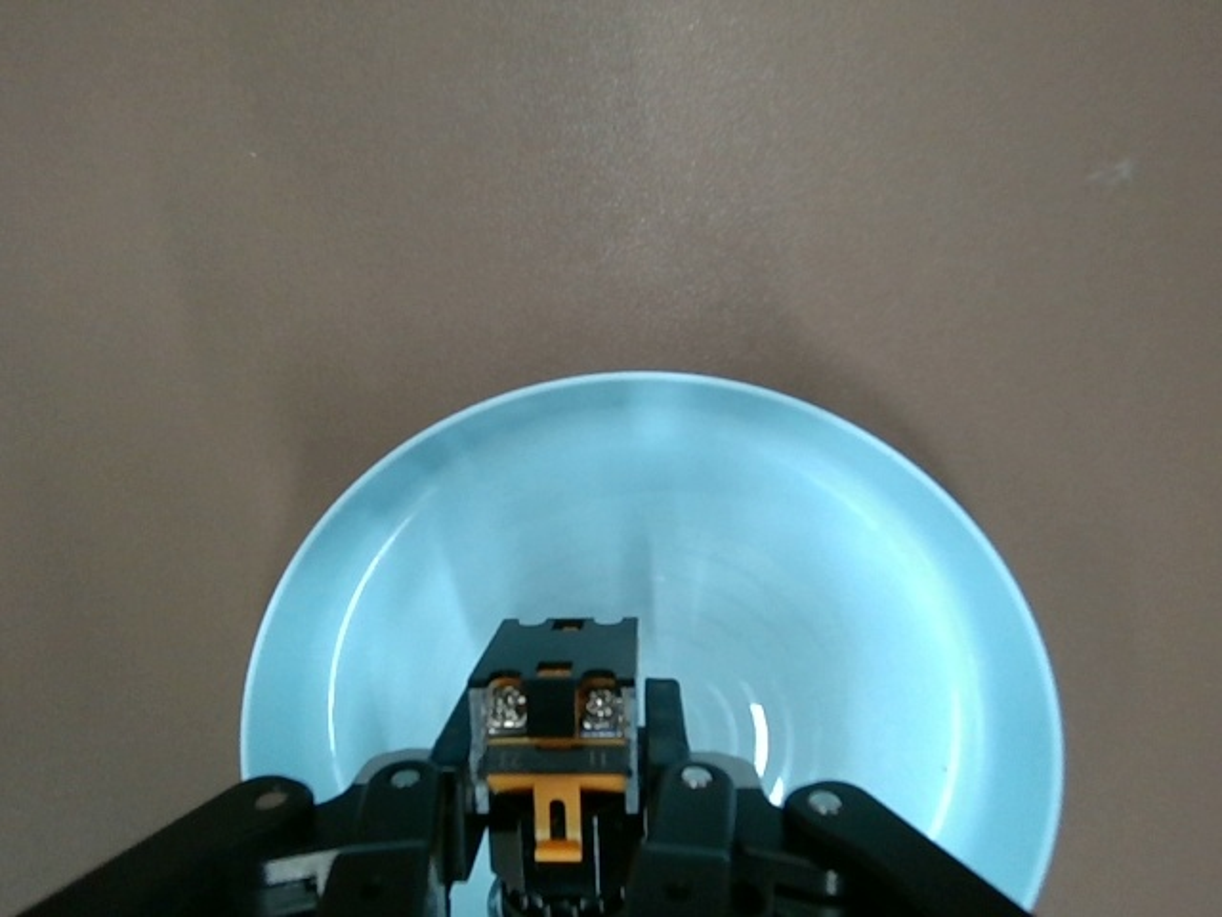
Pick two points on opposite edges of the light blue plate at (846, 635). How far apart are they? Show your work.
Physical size ≈ 16.7 cm
Opposite edges: (296, 554), (1049, 669)
Size in pixels = sqrt((1049 - 296)^2 + (669 - 554)^2) = 762 px
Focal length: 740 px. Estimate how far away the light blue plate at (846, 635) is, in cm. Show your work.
Depth = focal length * physical size / size in pixels = 740 * 16.7 / 762 = 16.2 cm
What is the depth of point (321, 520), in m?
0.163
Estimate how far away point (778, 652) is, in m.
0.176
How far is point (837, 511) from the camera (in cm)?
16.9
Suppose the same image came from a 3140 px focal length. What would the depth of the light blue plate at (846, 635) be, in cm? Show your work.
Depth = focal length * physical size / size in pixels = 3140 * 16.7 / 762 = 68.8 cm
